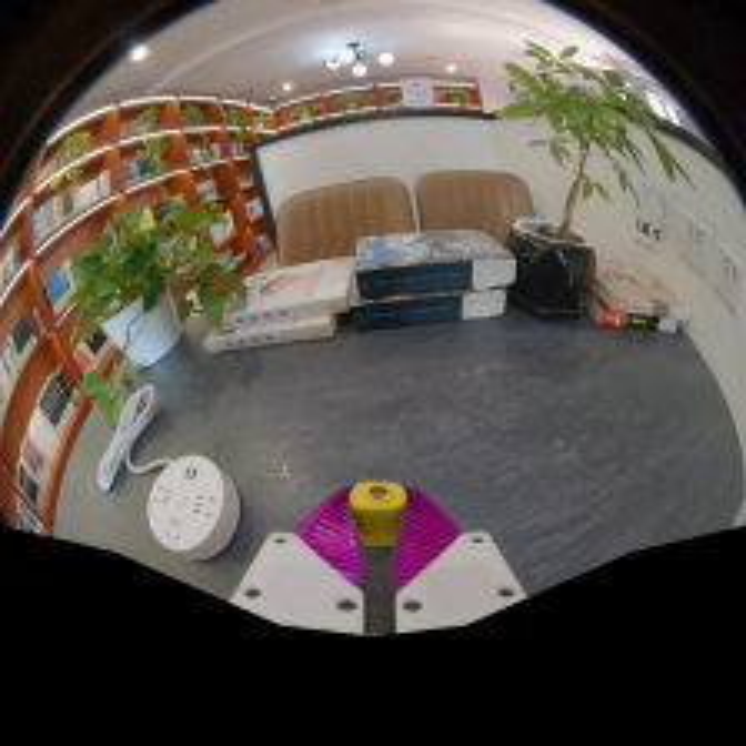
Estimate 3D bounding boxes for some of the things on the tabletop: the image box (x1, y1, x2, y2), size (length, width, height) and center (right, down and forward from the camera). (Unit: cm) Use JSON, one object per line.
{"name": "white round power strip", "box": [147, 456, 240, 560], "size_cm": [10.3, 9.6, 3.1], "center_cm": [-16.6, 12.6, 20.7]}

